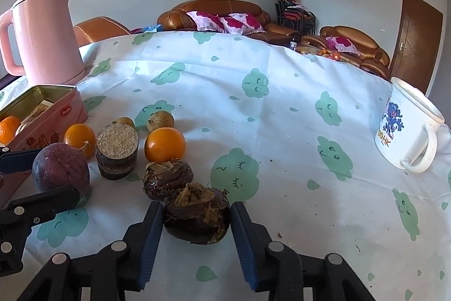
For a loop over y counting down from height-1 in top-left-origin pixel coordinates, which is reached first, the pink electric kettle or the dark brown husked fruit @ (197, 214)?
the dark brown husked fruit
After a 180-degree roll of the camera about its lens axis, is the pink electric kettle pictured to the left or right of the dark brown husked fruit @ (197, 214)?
right
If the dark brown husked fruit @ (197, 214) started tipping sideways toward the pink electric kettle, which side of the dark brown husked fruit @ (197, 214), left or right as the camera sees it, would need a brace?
left
